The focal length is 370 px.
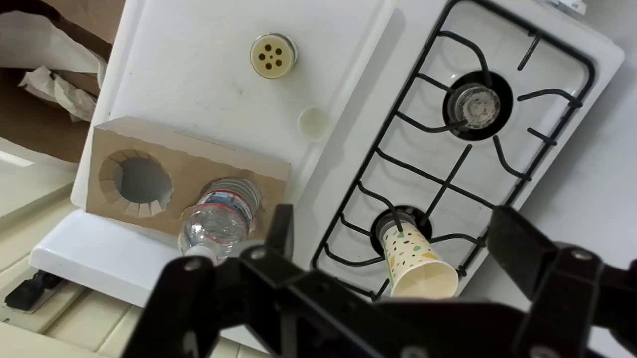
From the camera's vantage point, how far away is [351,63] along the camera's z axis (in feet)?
1.492

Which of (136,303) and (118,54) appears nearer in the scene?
(118,54)

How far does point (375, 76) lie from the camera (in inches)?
19.47

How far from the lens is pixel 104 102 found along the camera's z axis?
46.8 centimetres

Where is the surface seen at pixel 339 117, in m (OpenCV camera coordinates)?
(0.025, -0.082, 0.476)

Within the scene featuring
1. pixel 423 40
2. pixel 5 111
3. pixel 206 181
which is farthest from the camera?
pixel 5 111

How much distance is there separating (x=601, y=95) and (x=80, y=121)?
3.041 ft

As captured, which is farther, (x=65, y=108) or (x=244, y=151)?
(x=65, y=108)

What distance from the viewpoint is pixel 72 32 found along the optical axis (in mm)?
567

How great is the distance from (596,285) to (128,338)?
0.520 meters

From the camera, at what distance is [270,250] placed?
4.64 inches

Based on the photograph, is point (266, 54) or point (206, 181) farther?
point (206, 181)

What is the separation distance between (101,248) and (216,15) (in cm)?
34.7

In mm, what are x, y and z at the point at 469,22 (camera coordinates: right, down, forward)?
(197, -210, 486)

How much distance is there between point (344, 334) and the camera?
0.077 metres

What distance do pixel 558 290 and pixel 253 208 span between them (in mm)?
348

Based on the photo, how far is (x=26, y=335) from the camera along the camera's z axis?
16.25 inches

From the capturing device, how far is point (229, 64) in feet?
1.484

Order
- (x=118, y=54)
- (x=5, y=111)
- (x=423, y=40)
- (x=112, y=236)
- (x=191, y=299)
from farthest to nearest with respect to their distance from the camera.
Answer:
(x=5, y=111), (x=112, y=236), (x=423, y=40), (x=118, y=54), (x=191, y=299)

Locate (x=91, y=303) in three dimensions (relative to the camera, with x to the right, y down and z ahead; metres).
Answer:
(-0.308, 0.166, 0.491)

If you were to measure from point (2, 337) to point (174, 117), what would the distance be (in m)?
0.308

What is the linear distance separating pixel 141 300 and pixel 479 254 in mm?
505

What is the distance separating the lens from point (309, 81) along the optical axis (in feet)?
1.512
